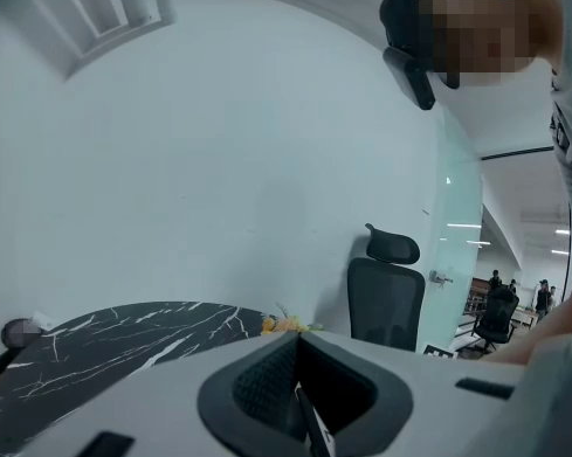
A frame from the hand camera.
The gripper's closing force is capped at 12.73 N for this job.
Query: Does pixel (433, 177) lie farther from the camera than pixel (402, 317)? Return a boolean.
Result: true
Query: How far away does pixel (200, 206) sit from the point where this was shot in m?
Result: 0.657
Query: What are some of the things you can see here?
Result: Office chairs, marble-patterned table, glass door, people
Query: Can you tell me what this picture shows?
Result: A wide-angle view from a gripper in a white-walled office room, with a dark marble-patterned surface, a mesh-backed chair and a glass door opening onto a larger area with people in it.
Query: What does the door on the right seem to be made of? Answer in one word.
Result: Glass
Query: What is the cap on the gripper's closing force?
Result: 12.73 N
